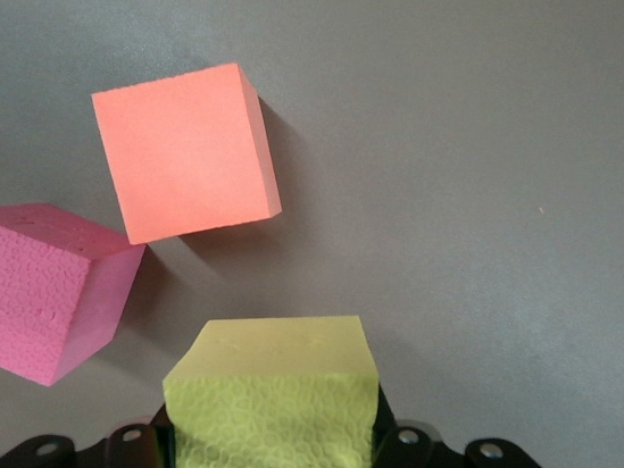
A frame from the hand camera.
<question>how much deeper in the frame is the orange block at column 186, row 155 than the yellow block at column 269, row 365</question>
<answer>4.9 cm</answer>
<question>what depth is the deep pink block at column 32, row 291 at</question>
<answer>18.1 cm</answer>
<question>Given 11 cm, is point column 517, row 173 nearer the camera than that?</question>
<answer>no</answer>
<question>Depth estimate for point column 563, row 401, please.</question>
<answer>24.2 cm</answer>
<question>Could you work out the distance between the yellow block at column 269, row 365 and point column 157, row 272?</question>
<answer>13.5 cm</answer>
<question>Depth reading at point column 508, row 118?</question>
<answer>23.0 cm</answer>
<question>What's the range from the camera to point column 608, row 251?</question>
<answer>23.4 cm</answer>
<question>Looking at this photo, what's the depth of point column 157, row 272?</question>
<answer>24.0 cm</answer>
